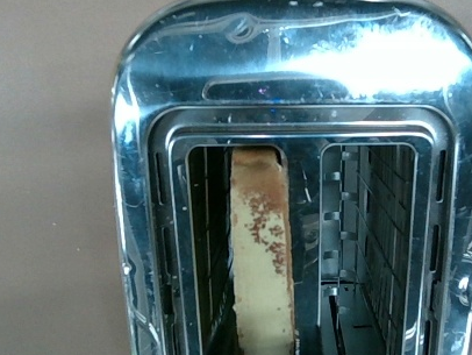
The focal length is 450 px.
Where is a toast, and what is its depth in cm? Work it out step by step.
Pixel: (262, 277)
Endpoints: (233, 293), (293, 291)
Span in pixels = sqrt((293 - 233)^2 + (293 - 291)^2) = 60 px
Actual span: about 1.9 cm
Depth = focal length * actual span / span in pixels = 450 * 1.9 / 60 = 14.2 cm
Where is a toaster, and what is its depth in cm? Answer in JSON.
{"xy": [306, 56], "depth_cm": 16.3}
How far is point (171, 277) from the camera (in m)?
0.19
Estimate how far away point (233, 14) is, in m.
0.16
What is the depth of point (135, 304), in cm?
18.9
